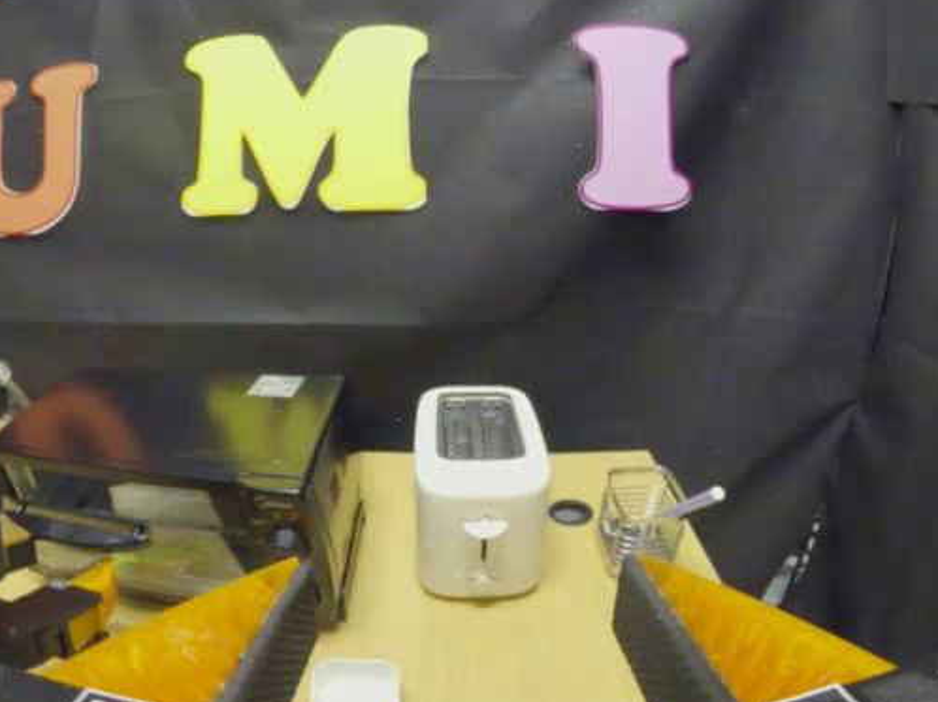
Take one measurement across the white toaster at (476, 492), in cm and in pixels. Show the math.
Actual size: about 11.4 cm
Opposite edges: (417, 492), (547, 492)
Size in the image = 547 - 417 = 130 px
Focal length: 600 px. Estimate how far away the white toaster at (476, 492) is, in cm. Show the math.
Distance = focal length * actual size / size in the image = 600 * 11.4 / 130 = 52.6 cm
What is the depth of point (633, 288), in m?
0.818
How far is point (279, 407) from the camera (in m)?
0.578
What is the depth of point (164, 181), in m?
0.787
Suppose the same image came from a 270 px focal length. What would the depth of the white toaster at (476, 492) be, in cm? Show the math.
Distance = focal length * actual size / size in the image = 270 * 11.4 / 130 = 23.7 cm
